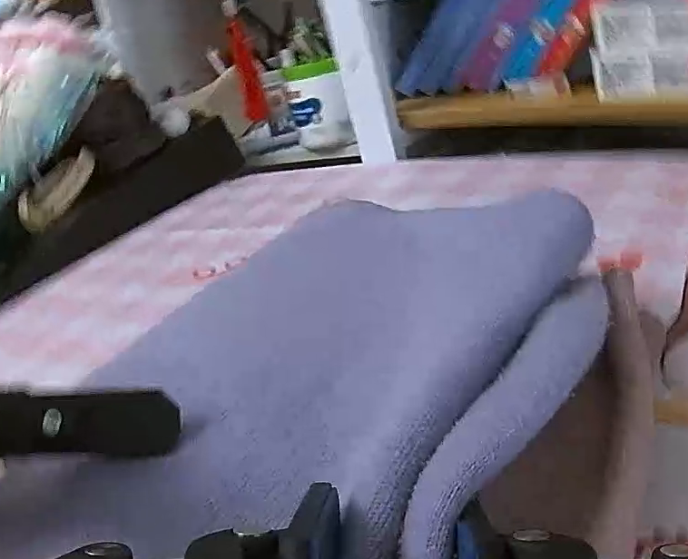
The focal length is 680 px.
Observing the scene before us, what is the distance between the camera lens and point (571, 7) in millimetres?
553

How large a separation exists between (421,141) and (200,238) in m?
0.240

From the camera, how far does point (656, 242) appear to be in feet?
1.131

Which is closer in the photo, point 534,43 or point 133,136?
point 534,43

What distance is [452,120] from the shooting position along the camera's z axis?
24.03 inches

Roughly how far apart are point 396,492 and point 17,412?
0.329ft

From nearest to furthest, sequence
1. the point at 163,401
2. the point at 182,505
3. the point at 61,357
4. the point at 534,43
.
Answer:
the point at 182,505 → the point at 163,401 → the point at 61,357 → the point at 534,43

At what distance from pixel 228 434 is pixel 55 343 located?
1.000 ft

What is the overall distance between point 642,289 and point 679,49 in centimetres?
27.8

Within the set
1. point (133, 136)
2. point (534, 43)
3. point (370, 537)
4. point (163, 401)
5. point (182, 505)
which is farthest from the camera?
point (133, 136)

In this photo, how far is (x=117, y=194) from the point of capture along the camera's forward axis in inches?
25.53

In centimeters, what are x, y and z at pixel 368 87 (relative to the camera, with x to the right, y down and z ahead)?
(2.0, -17.7, 61.0)

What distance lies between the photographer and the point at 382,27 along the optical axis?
0.623 meters

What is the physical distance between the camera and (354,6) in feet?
1.895

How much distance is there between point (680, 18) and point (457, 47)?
0.756 ft

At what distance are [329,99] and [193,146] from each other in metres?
0.156

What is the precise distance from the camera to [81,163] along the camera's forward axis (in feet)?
2.167

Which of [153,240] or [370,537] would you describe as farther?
[153,240]

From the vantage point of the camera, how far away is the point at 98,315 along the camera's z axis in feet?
1.475

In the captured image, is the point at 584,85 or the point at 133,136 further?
the point at 133,136

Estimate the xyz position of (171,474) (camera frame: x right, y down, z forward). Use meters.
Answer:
(-0.045, 0.049, 0.166)

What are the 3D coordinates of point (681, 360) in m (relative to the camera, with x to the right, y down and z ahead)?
(0.133, 0.030, 0.243)

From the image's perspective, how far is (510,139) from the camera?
0.639 meters
